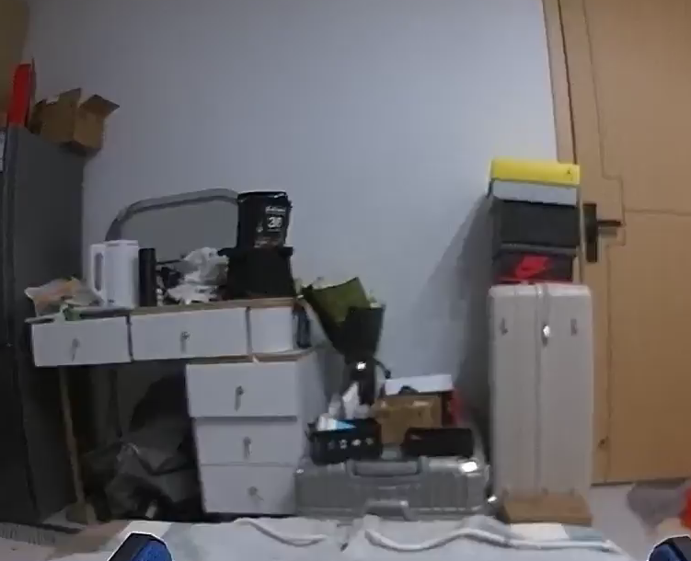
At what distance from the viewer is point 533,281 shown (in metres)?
1.507

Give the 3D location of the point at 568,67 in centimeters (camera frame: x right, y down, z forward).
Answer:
(75.3, -78.2, 181.5)

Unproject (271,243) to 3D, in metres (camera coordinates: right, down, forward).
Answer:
(-0.207, -0.107, 1.597)

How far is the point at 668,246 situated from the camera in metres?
1.743

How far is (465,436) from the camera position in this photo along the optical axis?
4.157 ft

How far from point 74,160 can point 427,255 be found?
55.50 inches

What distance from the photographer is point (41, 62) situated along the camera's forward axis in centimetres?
213.4

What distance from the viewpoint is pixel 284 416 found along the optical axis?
4.877 feet

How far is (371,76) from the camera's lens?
1898 mm

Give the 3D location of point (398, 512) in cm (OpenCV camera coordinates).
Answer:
(11.6, 52.4, 121.2)

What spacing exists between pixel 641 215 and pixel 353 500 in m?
1.346

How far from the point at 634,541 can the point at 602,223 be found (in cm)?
103.8

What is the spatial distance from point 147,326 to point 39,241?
662 millimetres

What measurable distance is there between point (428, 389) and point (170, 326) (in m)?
0.755

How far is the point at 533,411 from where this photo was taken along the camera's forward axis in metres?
1.383

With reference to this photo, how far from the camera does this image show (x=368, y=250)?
187.4cm

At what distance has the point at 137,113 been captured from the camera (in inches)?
80.07

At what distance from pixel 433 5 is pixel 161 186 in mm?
1163
